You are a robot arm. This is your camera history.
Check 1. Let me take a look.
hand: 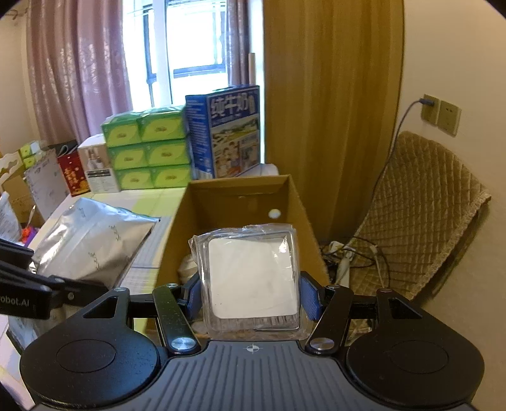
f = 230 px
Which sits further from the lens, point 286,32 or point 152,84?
Point 152,84 is the more distant one.
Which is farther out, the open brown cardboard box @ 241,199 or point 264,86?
Point 264,86 sits farther back.
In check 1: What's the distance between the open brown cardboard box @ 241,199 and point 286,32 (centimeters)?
Roughly 53.5 centimetres.
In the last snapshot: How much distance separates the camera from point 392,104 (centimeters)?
Maybe 67.9 centimetres.
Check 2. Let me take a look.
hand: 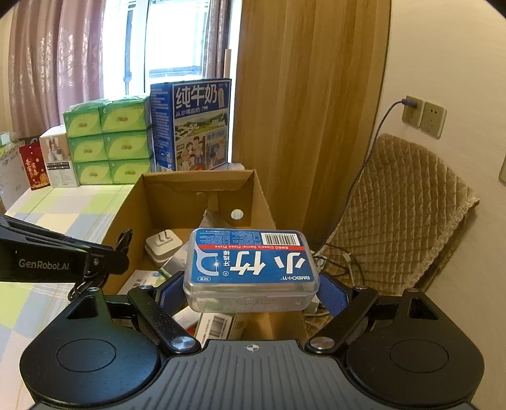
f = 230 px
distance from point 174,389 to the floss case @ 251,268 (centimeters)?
Around 8.9 centimetres, point to point.
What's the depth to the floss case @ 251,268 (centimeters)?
I'd estimate 12.6 centimetres.
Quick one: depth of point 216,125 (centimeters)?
Estimated at 64.0 centimetres.
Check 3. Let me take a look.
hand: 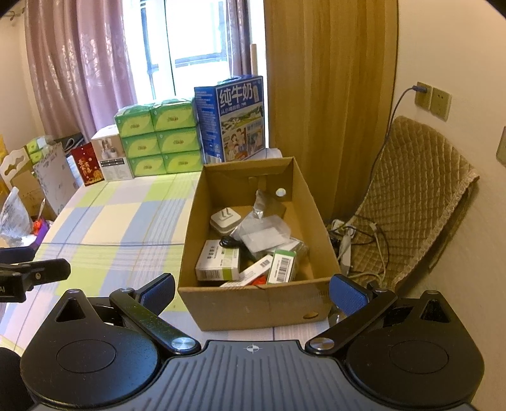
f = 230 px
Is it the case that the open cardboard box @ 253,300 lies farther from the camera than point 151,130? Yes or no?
No
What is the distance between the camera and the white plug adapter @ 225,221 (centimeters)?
Around 52.1 centimetres.
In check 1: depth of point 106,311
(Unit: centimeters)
Close to 7.2 centimetres.
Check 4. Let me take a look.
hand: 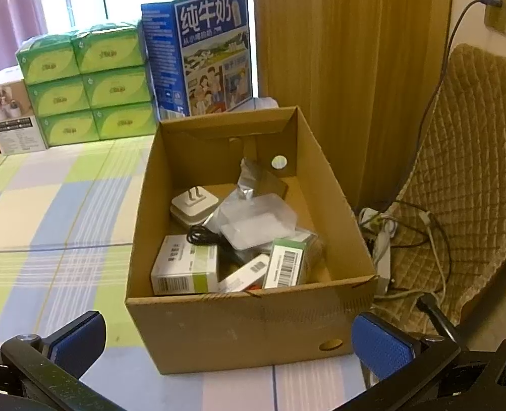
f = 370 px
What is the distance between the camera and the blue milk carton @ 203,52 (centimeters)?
Around 69.2 centimetres.
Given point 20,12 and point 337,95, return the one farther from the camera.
Point 20,12 is farther.
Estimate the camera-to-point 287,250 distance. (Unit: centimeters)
About 33.4 centimetres from the camera.
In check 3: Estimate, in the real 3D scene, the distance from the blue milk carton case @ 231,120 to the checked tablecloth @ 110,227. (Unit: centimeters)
My estimate is 46.8 centimetres.
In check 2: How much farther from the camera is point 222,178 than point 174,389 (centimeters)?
By about 37.8 centimetres.
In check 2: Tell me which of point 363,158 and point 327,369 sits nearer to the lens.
It looks like point 327,369 is nearer.
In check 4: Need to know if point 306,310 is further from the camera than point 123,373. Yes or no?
No
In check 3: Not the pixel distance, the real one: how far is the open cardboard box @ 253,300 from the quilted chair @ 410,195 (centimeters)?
It's about 63.9 centimetres.
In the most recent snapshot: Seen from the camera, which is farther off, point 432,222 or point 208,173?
Point 432,222 is farther.
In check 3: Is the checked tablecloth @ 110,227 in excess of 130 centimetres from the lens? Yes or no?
No
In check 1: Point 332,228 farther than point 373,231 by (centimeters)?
21.1 centimetres.
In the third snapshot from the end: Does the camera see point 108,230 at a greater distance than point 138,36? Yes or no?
No
